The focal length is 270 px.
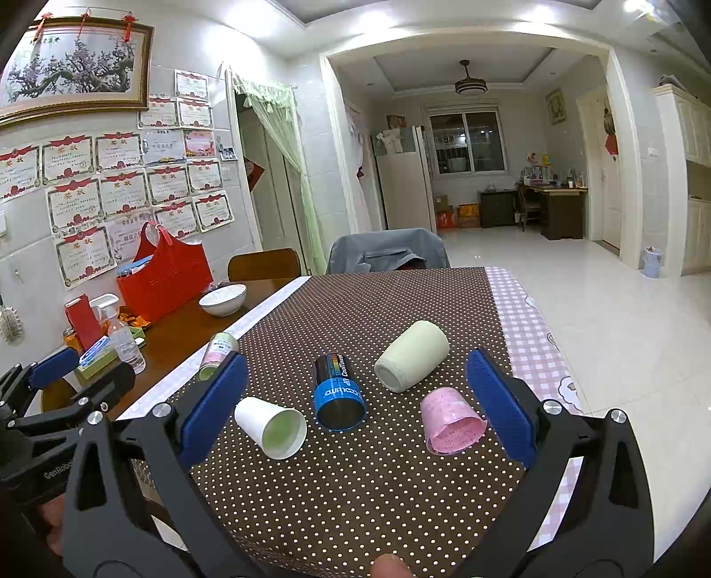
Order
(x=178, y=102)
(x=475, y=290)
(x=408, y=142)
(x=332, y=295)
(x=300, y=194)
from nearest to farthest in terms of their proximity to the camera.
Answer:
(x=475, y=290) < (x=332, y=295) < (x=178, y=102) < (x=300, y=194) < (x=408, y=142)

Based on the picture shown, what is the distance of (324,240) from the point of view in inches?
105.60

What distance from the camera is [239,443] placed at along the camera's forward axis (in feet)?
1.02

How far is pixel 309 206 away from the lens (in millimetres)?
2506

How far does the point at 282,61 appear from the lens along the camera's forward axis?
2046 mm

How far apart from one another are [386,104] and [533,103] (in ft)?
9.19

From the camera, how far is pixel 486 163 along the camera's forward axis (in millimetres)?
4339

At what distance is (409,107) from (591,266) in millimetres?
3981

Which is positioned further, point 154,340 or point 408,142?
point 408,142

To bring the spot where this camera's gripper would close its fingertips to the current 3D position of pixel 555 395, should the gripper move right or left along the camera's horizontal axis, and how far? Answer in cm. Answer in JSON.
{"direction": "right", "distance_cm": 28.1}

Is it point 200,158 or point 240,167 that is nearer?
point 200,158

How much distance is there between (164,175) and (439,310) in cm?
135.0

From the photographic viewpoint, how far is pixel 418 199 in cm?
379.2

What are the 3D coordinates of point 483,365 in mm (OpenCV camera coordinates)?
(49, 35, 94)

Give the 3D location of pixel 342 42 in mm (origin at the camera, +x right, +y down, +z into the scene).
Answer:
(-138, -2251, 1951)

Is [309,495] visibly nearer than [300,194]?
Yes

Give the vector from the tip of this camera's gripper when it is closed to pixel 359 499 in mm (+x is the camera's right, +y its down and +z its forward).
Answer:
(2, 206, 92)

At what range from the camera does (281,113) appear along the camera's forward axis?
6.639ft

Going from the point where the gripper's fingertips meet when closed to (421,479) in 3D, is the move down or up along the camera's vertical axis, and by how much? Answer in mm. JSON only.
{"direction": "down", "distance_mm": 189}

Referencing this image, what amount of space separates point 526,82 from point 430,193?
2.80m

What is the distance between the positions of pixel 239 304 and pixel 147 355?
0.34 metres

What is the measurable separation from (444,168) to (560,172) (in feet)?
7.14

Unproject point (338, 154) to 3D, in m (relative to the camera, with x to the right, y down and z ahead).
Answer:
(-0.166, -1.121, 2.385)

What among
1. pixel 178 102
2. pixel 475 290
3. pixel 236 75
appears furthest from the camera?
pixel 236 75

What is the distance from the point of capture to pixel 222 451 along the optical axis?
29.3cm

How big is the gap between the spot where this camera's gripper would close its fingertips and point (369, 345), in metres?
0.41

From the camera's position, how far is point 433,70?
3139 millimetres
